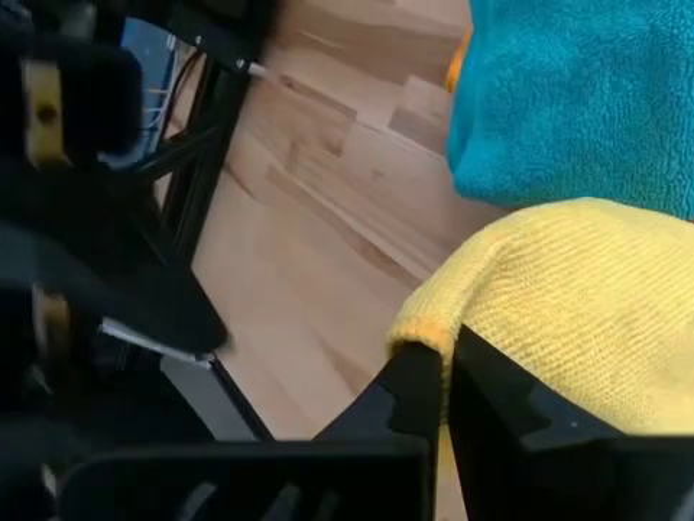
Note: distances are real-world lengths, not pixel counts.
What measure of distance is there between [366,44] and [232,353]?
342 mm

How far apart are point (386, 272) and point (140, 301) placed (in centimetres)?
25.4

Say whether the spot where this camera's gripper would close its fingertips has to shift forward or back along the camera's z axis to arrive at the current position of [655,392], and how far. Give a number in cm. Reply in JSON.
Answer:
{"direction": "forward", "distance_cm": 2.0}

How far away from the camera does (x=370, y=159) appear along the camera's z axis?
39.0 centimetres

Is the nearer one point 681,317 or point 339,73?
point 681,317

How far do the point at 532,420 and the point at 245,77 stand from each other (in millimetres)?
523

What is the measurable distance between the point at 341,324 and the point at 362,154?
0.479ft

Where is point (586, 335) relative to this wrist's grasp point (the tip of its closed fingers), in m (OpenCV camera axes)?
(0.041, 0.001, 0.012)

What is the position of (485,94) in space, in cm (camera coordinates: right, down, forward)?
(8.2, -9.8, 26.9)

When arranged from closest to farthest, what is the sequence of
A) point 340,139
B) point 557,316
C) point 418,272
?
point 557,316
point 418,272
point 340,139

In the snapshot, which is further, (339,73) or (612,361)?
(339,73)

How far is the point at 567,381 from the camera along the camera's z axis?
0.116 metres

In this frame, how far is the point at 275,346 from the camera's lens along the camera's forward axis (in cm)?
47.0

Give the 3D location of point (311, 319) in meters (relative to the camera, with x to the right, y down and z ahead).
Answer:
(-0.031, 0.053, 0.433)

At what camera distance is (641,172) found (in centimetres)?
20.4

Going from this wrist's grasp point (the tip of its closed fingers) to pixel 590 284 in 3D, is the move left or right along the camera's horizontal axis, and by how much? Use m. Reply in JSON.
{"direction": "right", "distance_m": 0.044}

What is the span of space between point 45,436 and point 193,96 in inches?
19.86

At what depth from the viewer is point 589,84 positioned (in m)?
0.217

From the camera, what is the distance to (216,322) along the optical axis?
128 millimetres

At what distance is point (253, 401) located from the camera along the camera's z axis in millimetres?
491

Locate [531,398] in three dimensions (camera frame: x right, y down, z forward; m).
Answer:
(0.027, 0.020, 0.065)

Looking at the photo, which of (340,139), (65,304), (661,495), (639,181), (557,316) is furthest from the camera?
(340,139)

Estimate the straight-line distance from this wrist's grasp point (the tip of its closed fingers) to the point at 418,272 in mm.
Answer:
244

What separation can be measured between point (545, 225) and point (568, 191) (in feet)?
0.420

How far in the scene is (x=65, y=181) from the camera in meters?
0.157

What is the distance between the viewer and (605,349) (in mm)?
120

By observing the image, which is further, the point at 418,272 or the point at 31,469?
the point at 418,272
